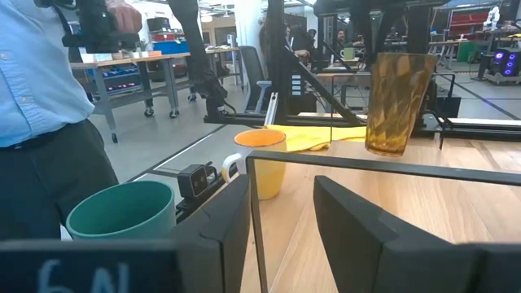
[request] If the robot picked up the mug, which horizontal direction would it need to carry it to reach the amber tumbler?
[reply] right
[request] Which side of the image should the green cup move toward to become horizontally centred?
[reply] right
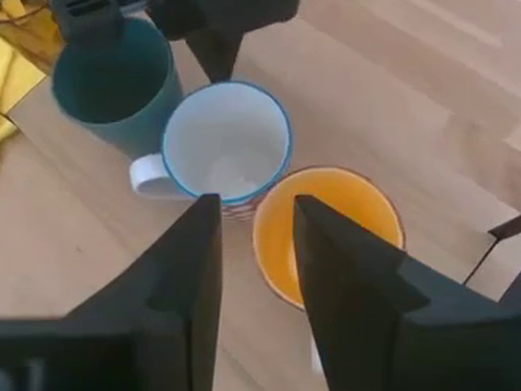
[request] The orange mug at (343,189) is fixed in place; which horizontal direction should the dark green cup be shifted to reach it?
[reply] right
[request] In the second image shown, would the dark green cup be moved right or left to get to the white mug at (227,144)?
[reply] right
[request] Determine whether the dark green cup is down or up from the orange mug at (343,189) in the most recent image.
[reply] up
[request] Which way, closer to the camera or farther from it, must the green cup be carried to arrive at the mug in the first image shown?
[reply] farther
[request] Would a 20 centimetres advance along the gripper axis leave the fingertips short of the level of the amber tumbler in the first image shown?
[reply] yes
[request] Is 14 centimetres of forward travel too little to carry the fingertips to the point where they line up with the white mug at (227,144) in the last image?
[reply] yes
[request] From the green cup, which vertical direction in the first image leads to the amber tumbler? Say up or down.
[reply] up
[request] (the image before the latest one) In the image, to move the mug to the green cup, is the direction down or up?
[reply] down
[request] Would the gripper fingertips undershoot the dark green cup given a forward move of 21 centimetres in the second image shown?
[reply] yes
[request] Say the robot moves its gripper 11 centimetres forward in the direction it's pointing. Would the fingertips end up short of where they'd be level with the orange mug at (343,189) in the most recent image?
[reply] yes
